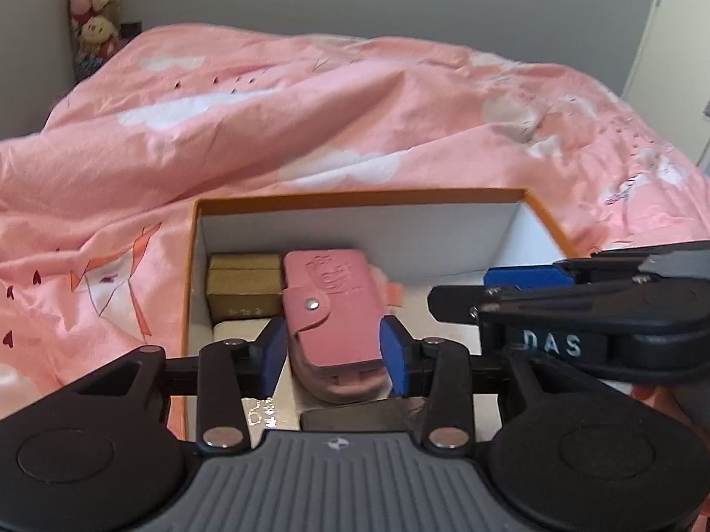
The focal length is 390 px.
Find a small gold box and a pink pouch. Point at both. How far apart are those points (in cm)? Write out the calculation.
Small gold box: at (242, 283), depth ≈ 28.8 cm
Pink pouch: at (334, 308), depth ≈ 28.7 cm
Offset across the image ≈ 7.3 cm
Depth offset = 28.8 - 28.7 = 0.1 cm
Total distance = sqrt(offset across the image^2 + depth offset^2) = sqrt(7.3^2 + 0.1^2) = 7.3 cm
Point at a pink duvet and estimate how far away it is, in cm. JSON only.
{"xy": [56, 239], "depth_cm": 31.9}
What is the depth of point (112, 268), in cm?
31.8
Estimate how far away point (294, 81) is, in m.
0.576
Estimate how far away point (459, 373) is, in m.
0.084
